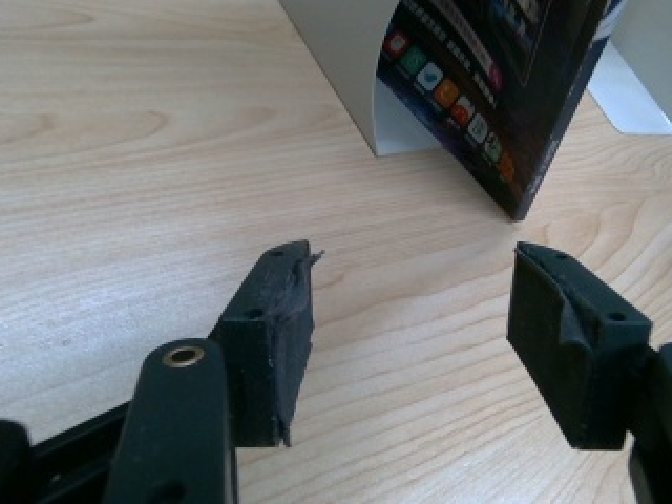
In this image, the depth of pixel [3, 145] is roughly 17.5 centimeters.
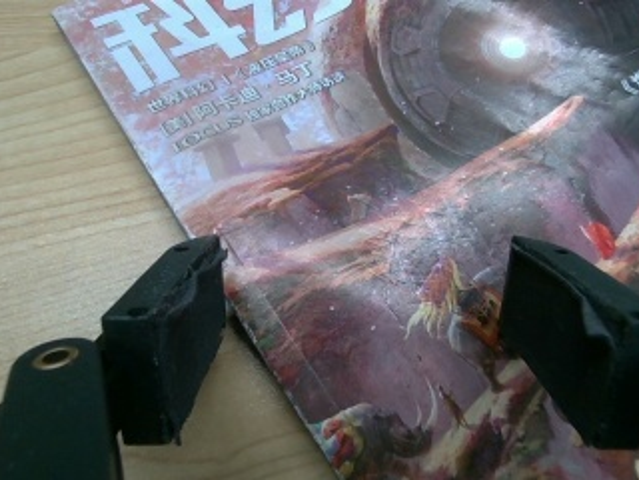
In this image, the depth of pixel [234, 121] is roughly 12.1 centimeters.
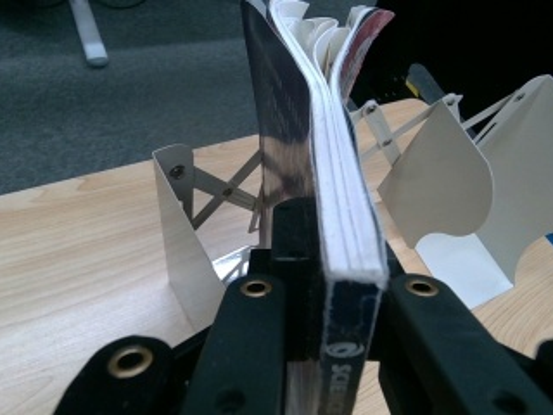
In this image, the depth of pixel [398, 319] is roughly 6.8 centimeters.
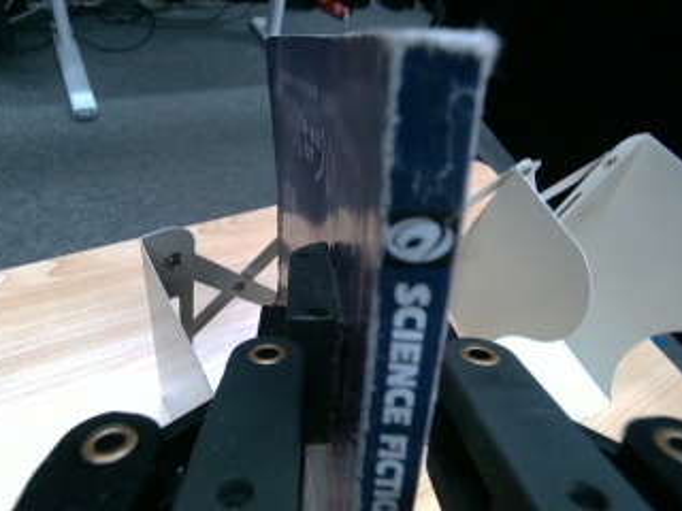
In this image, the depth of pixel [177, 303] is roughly 22.8 centimeters.
